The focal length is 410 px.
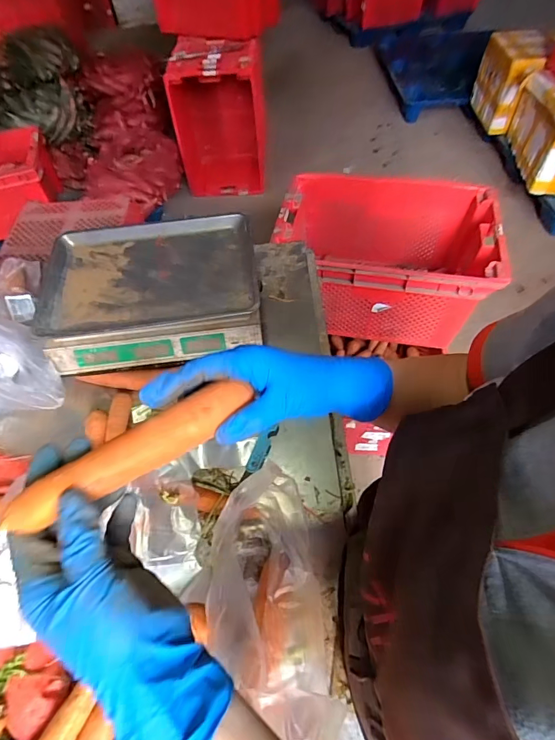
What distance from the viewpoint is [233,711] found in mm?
234

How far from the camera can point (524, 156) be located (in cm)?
206.1

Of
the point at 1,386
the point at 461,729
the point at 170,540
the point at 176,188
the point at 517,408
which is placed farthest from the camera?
the point at 176,188

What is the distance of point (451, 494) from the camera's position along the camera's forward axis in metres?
0.238

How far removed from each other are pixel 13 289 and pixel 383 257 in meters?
1.127

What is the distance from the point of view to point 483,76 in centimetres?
226.1

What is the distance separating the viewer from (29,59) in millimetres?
1915

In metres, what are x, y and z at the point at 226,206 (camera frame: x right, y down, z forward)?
(-0.292, -0.940, 2.373)

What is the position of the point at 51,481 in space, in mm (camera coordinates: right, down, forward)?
(-135, 66, 245)

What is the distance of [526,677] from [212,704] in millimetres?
159

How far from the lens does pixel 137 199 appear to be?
187.8cm

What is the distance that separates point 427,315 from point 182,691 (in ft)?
3.681

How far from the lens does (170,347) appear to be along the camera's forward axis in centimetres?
63.7

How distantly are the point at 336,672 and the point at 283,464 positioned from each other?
24.9 cm

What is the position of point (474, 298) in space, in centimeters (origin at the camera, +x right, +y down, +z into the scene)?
(50.9, -18.5, 106.3)

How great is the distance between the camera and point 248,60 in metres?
1.850

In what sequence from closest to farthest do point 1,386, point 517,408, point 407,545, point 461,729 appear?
point 461,729 → point 517,408 → point 407,545 → point 1,386

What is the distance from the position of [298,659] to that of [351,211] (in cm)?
123.2

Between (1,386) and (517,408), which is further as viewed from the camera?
(1,386)

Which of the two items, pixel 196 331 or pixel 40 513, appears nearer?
pixel 40 513

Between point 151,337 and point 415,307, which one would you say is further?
point 415,307

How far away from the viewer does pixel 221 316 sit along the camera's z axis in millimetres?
620

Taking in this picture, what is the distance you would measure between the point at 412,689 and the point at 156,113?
266.7cm
